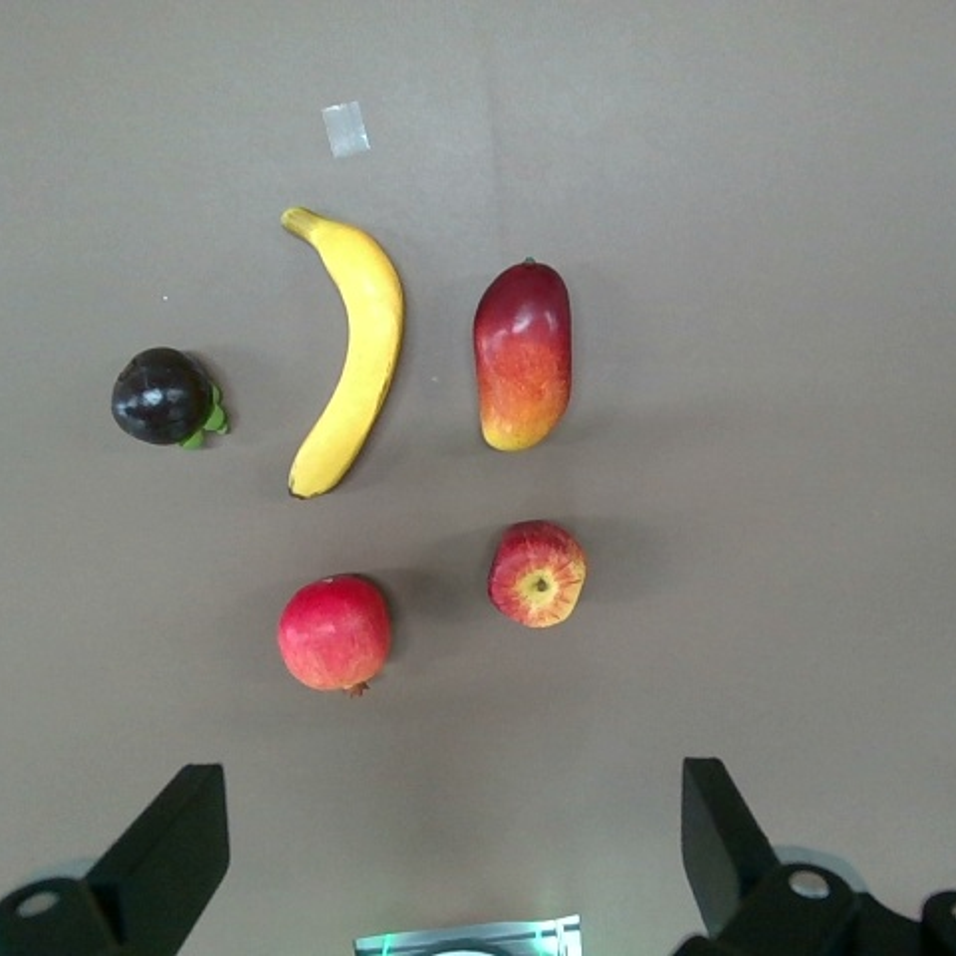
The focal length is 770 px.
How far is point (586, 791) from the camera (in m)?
0.632
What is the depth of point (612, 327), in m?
0.527
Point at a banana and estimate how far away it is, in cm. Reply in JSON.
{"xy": [367, 279], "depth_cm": 48.5}
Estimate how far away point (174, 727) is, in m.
0.603
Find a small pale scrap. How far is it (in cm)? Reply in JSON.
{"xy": [345, 124], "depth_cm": 48.5}
